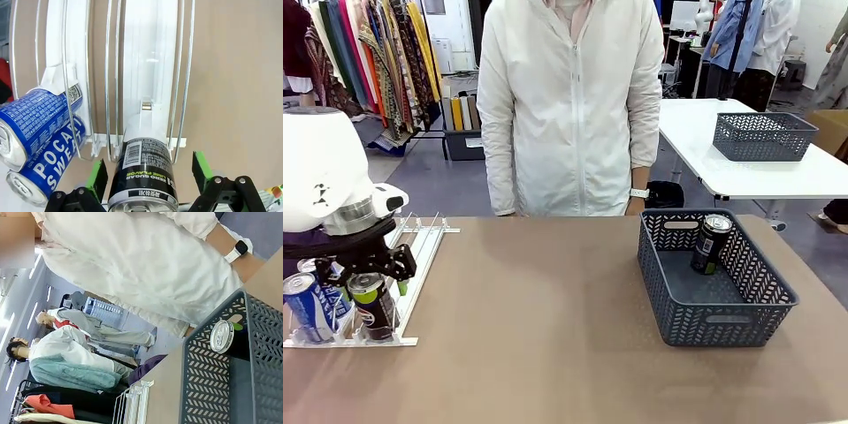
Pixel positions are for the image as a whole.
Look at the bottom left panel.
> Estimate how far the spot at pixel [140, 219] lies from the spot at pixel [156, 400] in the physical scene. Use cm. Digits only.
49.5
> How far does the spot at pixel [140, 219] lie from the point of view of this shot? Use cm. Digits only.
68.6
> how far away is the spot at pixel [156, 400] from the camera in this shot
Use cm. Digits only.
82.0
> Which has the larger distance to the camera, the spot at pixel [168, 368] or the spot at pixel [171, 226]?
spot at pixel [168, 368]
